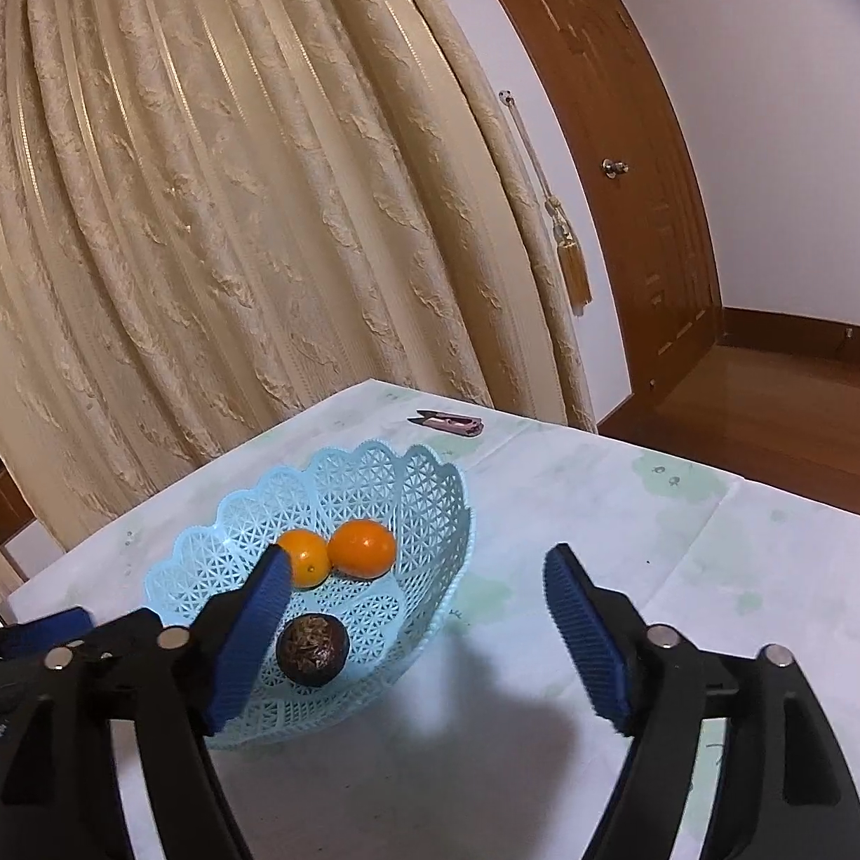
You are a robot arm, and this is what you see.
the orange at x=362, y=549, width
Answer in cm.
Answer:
About 3.8 centimetres
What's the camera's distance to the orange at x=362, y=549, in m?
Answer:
About 0.232 metres
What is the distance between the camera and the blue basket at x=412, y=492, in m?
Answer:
About 0.260 metres
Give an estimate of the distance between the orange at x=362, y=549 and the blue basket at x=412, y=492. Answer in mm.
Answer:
About 49 millimetres
